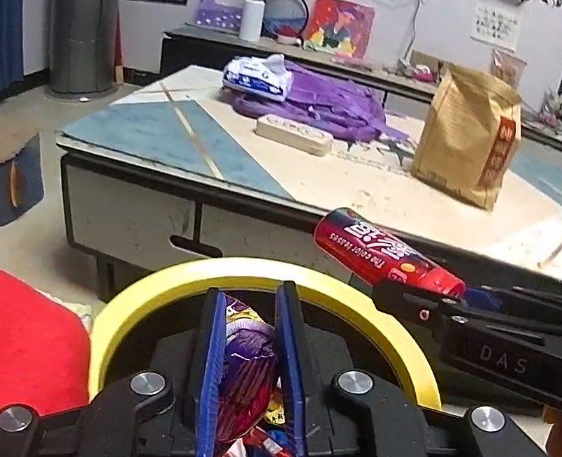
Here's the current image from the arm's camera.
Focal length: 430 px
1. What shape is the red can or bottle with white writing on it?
cylindrical
2. i need the depth for the crumpled purple wrapper at <242, 373>
(Unit: cm) Number only.
10.2
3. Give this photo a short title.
Gripper above a yellow-rimmed bin
4. How far are the yellow-rimmed trash bin at <392, 339> and the brown paper bag at <465, 137> from each other? (Unit: cm) Number only.
53.2
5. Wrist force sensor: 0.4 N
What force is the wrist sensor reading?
The wrist force sensor reads 0.4 N.
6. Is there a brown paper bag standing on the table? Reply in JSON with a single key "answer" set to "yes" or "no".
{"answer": "yes"}
